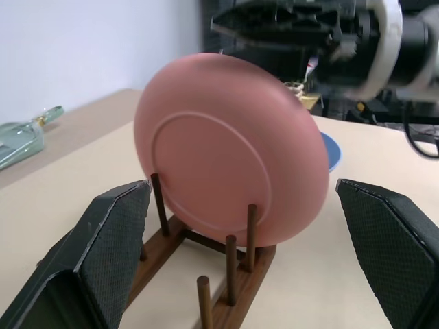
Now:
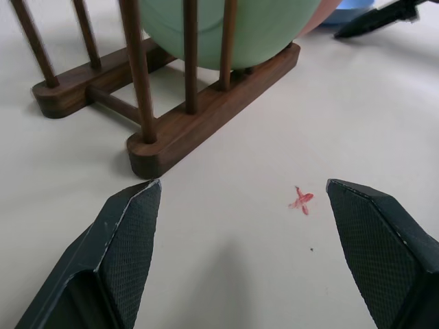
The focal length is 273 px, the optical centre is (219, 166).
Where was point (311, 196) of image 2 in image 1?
out of view
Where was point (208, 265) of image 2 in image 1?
out of view
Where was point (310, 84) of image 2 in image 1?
[292, 288]
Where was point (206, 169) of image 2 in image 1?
out of view
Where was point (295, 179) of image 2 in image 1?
out of view
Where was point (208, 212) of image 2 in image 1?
out of view
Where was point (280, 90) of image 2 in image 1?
[263, 306]
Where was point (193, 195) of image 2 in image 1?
out of view
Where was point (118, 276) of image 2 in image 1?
on the gripper
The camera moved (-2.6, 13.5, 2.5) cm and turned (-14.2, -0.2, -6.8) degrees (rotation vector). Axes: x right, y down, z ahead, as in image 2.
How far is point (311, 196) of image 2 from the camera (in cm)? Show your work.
Match in image 1: out of view, so can't triangulate
Estimated depth ≈ 16.0 cm
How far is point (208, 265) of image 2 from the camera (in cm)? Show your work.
Match in image 1: out of view, so can't triangulate
Estimated depth ≈ 12.6 cm
